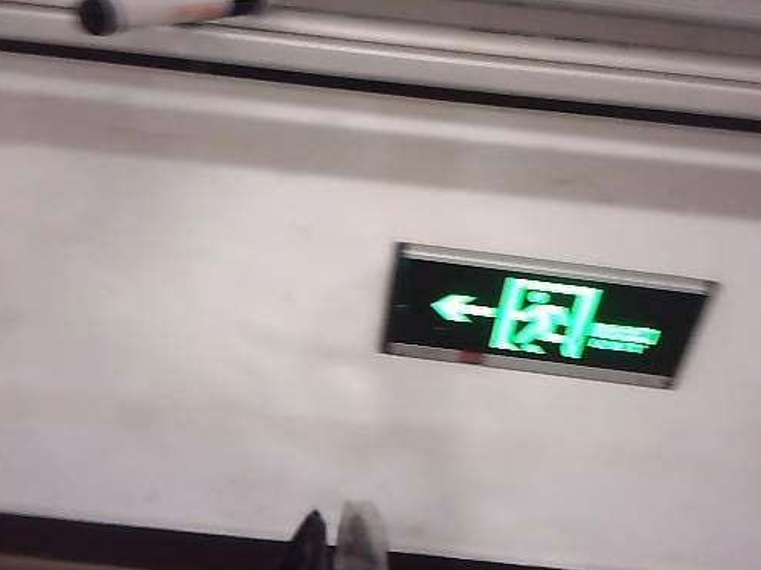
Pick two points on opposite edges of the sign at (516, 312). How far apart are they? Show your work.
Real size ≈ 33.7 cm
Edges: (391, 297), (692, 334)
Apparent size = sqrt((692 - 391)^2 + (334 - 297)^2) = 303 px
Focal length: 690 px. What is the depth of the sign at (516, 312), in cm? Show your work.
Depth = focal length * real size / apparent size = 690 * 33.7 / 303 = 76.7 cm
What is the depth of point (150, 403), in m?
0.804
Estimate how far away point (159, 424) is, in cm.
83.0
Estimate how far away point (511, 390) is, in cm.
82.7
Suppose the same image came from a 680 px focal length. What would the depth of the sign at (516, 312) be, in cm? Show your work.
Depth = focal length * real size / apparent size = 680 * 33.7 / 303 = 75.6 cm
